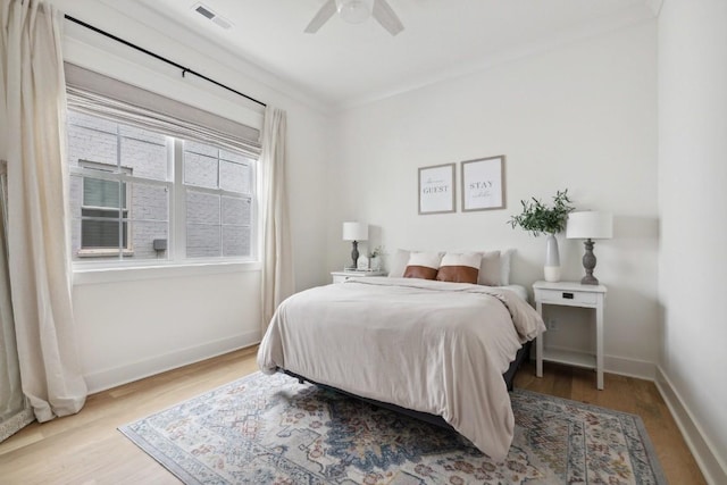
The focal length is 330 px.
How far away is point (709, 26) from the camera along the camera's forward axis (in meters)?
1.59

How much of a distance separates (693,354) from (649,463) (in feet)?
2.15

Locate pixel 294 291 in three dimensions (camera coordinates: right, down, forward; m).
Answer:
(-0.81, 0.57, 3.85)

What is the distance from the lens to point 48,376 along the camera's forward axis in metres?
2.01

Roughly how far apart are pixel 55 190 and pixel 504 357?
2.94 meters

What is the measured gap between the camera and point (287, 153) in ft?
12.7

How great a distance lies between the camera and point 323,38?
9.71 ft

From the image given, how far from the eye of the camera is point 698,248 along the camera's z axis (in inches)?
67.5

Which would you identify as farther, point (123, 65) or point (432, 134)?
point (432, 134)

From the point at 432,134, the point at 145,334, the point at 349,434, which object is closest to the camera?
the point at 349,434

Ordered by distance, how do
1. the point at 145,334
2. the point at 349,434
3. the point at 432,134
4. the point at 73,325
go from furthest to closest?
the point at 432,134 → the point at 145,334 → the point at 73,325 → the point at 349,434

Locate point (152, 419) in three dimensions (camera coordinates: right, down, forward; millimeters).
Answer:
(-1283, 1079, 1992)

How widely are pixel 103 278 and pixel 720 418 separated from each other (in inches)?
143

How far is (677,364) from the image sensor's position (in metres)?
2.08

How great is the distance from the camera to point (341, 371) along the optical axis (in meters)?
1.95

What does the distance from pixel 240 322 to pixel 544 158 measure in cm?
339

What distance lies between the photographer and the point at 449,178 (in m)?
3.55

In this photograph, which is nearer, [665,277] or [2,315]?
[2,315]

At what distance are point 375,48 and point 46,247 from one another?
3021mm

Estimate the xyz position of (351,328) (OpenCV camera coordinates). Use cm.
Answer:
(-7, 51, 192)

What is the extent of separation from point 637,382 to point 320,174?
3.83 m

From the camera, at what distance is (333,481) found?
58.1 inches

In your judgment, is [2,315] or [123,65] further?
[123,65]
